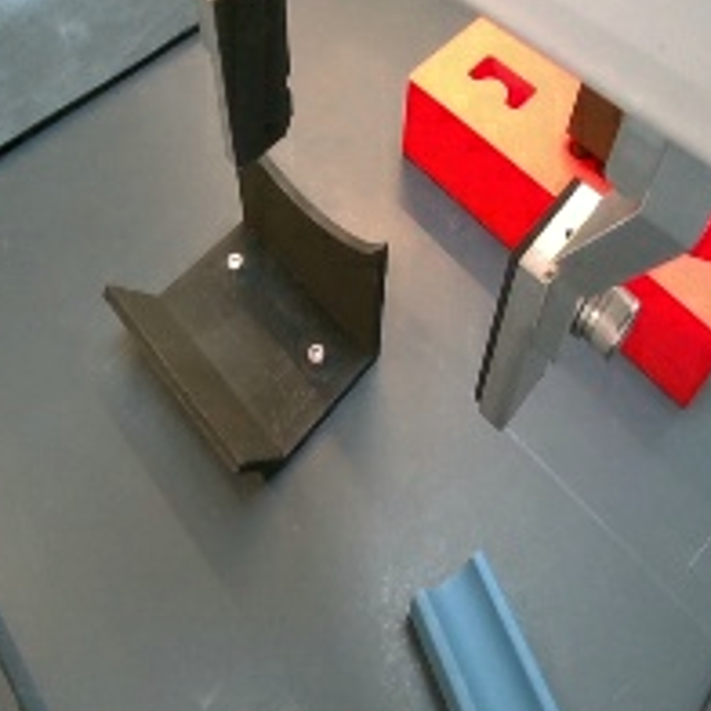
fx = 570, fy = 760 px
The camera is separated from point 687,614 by 0.284 m.
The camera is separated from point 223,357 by 0.334 m.
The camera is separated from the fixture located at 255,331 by 0.343 m.
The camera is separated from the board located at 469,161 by 0.377 m.
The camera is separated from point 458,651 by 0.262 m.
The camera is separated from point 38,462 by 0.309 m.
